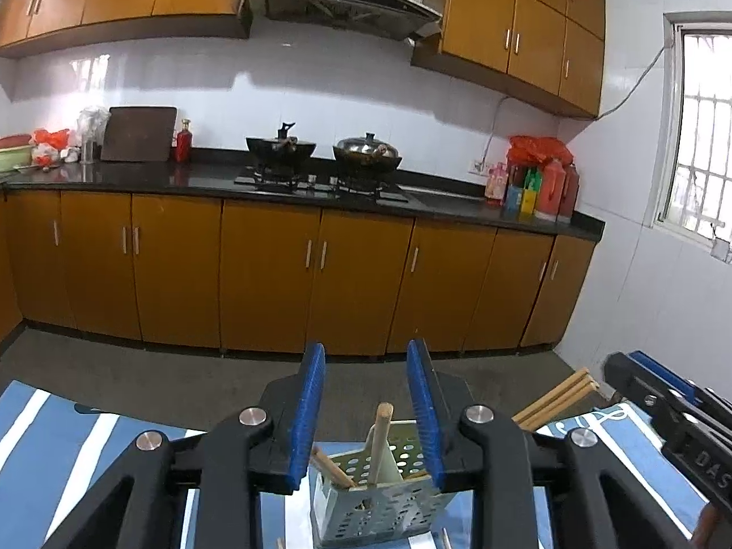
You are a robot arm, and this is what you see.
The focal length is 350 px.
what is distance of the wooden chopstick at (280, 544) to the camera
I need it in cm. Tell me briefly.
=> That's 26 cm.
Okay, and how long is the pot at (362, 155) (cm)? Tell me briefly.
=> About 25 cm, I think.
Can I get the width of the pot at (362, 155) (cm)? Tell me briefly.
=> Just about 18 cm.
